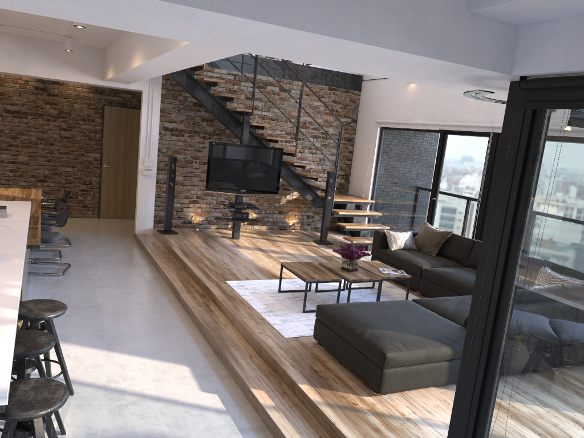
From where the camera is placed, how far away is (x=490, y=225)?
219 cm

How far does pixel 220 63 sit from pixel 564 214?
20.2 ft

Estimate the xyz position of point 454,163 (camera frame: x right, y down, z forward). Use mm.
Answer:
(2381, -919, 7396)

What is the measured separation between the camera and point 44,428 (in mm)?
2381

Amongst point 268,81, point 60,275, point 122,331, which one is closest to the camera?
point 122,331

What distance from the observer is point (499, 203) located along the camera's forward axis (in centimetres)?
216

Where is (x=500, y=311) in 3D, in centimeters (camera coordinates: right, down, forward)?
(89, 36, 217)

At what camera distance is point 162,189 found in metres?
8.23

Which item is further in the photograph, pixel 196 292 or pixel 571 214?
pixel 196 292

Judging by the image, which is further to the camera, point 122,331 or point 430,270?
point 430,270

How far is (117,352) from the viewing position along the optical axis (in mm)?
4236

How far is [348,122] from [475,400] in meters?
7.71

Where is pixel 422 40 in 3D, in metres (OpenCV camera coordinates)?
(0.45, -0.65, 1.75)

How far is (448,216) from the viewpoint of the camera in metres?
7.50

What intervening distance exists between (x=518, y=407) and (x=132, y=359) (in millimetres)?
3046

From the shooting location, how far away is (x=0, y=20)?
19.1 feet

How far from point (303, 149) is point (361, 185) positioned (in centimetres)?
128

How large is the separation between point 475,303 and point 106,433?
2349 millimetres

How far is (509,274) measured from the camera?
213 centimetres

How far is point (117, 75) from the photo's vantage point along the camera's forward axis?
20.4 ft

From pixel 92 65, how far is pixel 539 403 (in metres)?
7.34

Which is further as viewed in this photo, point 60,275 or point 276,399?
point 60,275

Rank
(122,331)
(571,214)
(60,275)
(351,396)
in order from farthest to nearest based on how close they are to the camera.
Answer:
(60,275) → (122,331) → (351,396) → (571,214)
